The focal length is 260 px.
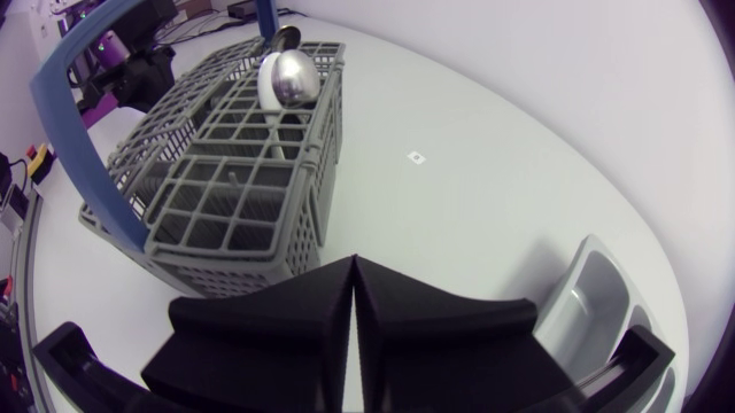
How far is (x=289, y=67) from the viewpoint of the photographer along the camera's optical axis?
13.4cm

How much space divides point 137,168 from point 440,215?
250 millimetres

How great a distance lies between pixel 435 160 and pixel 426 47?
1.120 ft

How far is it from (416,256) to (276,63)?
7.23 inches

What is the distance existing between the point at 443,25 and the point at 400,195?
39.4cm

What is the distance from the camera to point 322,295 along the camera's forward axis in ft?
0.195

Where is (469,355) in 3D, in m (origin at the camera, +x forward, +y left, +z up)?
(0.035, -0.019, -0.027)

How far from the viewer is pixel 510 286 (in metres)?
0.197

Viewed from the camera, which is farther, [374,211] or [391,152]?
[391,152]

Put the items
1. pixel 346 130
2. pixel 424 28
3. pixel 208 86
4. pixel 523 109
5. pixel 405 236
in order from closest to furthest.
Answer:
pixel 208 86, pixel 405 236, pixel 346 130, pixel 523 109, pixel 424 28

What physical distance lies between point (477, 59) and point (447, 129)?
0.711 feet

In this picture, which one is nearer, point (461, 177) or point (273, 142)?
point (273, 142)

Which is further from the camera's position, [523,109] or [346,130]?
[523,109]

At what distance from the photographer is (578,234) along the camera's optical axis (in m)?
0.227

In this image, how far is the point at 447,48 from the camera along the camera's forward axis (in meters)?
0.450

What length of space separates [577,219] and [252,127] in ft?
1.176

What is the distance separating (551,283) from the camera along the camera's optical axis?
194 mm

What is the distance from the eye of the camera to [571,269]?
149mm

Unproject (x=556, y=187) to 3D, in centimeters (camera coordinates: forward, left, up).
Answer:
(27.2, -26.4, 0.8)

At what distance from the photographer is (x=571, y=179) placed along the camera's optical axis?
11.12 inches

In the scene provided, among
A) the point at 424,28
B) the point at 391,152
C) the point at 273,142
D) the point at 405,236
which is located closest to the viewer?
the point at 273,142

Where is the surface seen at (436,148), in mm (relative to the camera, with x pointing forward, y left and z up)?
(304, -97, 55)

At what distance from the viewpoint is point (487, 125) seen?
34.2 cm
